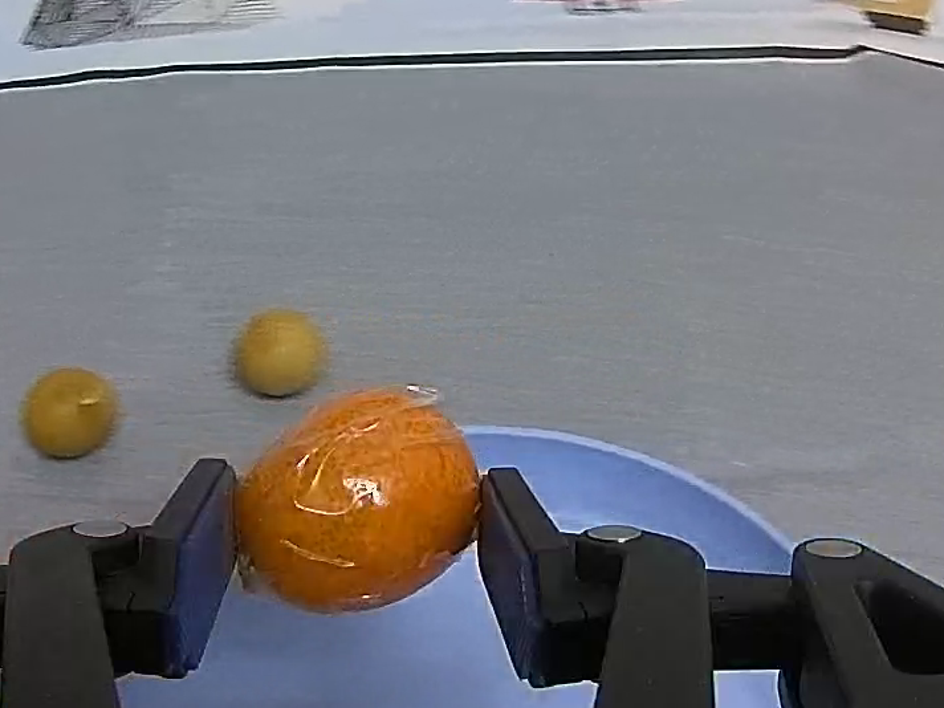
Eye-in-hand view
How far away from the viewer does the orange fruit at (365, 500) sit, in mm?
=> The estimated depth of the orange fruit at (365, 500) from the camera is 133 mm.
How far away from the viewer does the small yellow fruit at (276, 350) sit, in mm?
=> The estimated depth of the small yellow fruit at (276, 350) from the camera is 297 mm.
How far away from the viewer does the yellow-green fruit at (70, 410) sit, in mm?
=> The estimated depth of the yellow-green fruit at (70, 410) from the camera is 286 mm.
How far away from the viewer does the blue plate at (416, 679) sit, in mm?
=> The estimated depth of the blue plate at (416, 679) from the camera is 232 mm.
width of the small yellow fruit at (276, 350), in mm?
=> To fit around the small yellow fruit at (276, 350), the fingers should spread 28 mm.
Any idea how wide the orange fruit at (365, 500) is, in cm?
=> A gripper closing on the orange fruit at (365, 500) needs an opening of about 3.5 cm.
